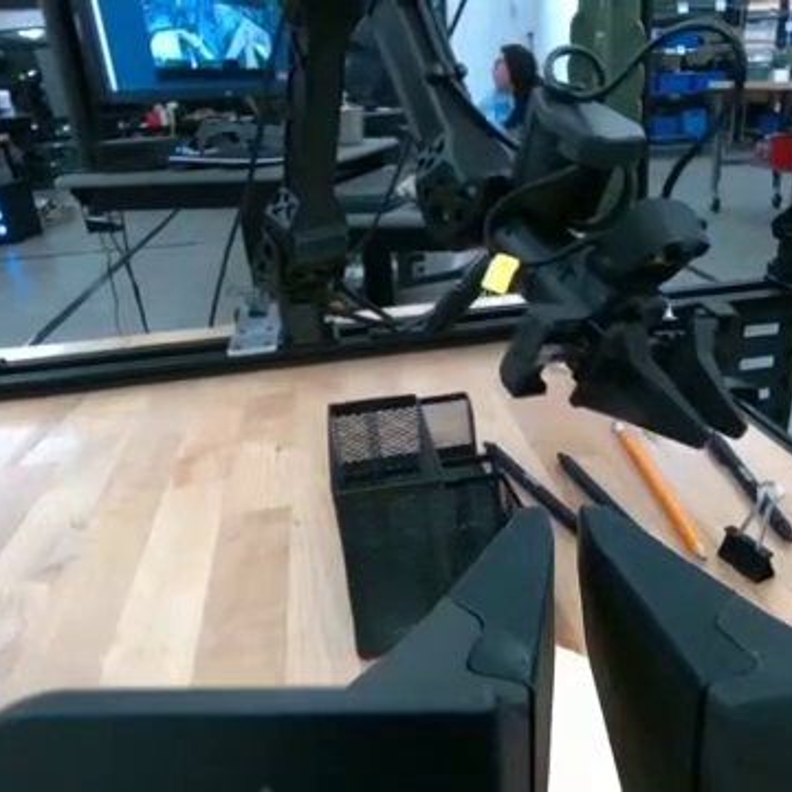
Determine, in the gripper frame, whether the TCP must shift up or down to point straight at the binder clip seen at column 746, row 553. Down
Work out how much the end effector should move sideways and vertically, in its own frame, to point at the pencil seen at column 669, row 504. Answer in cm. 11 cm to the right and 17 cm down
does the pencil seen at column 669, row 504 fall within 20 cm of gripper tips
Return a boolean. False
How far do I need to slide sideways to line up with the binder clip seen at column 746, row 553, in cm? 14 cm to the right
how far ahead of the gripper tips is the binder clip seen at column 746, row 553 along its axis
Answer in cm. 26 cm
